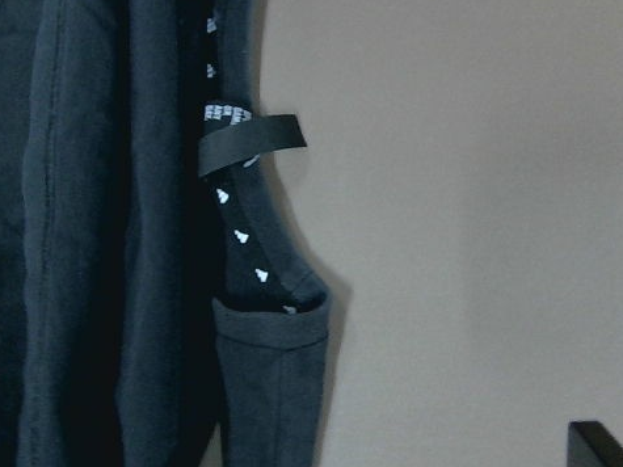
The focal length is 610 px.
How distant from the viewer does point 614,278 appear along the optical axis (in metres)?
0.251

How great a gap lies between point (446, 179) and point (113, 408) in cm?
17.6

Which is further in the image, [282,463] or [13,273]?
[13,273]

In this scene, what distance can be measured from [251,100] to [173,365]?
0.123 m

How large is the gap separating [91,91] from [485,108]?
0.177 metres

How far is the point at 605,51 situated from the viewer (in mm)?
264

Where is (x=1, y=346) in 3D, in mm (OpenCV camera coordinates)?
(-141, 51, 286)

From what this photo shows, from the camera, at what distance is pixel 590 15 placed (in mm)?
268

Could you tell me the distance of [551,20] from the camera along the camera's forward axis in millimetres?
270

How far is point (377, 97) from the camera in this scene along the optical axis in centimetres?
27.7

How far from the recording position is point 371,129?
27.6 cm

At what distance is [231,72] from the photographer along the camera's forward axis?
0.278 metres

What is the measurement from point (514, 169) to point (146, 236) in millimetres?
164

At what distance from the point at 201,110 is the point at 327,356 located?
0.124 metres

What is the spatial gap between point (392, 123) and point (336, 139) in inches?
1.06

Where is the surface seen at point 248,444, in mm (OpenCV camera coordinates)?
(-26, 87, 255)

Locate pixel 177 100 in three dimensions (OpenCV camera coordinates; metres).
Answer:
(-0.060, -0.060, 0.276)

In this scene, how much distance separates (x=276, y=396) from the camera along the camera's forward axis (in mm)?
256

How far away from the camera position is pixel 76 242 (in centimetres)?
26.9
